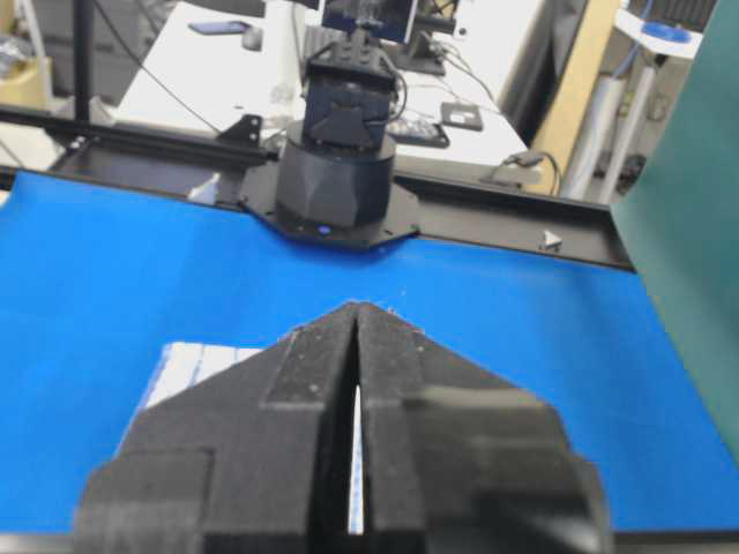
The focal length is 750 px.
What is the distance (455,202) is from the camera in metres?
0.977

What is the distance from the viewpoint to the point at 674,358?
2.381ft

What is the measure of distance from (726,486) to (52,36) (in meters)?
2.803

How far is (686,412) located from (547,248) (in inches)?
11.62

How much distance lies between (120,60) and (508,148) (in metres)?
1.749

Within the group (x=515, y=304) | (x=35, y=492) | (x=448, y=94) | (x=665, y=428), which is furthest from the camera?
(x=448, y=94)

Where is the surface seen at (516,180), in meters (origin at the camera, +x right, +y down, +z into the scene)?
(0.235, -0.166, 1.161)

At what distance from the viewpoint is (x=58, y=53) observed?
2770 mm

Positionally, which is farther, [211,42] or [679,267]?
[211,42]

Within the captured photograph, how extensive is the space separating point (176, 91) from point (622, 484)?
924 mm

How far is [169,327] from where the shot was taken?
0.641 meters

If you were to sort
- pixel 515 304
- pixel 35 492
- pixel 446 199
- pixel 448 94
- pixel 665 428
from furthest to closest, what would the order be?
1. pixel 448 94
2. pixel 446 199
3. pixel 515 304
4. pixel 665 428
5. pixel 35 492

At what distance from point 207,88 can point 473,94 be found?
0.526 meters

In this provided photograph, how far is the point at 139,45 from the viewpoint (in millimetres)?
2479

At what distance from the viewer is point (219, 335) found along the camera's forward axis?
64.2 centimetres

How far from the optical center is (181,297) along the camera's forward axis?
0.683m

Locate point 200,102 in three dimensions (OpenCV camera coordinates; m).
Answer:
(-0.256, -0.290, 1.167)

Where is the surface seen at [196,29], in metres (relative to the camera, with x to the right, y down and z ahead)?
(-0.340, -0.524, 1.519)

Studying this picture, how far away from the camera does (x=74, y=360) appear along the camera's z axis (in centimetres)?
58.4

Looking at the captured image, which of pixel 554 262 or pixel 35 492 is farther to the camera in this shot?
pixel 554 262

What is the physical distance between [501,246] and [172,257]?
375mm

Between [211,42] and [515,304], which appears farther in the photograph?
[211,42]

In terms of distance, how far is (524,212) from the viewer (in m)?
0.980
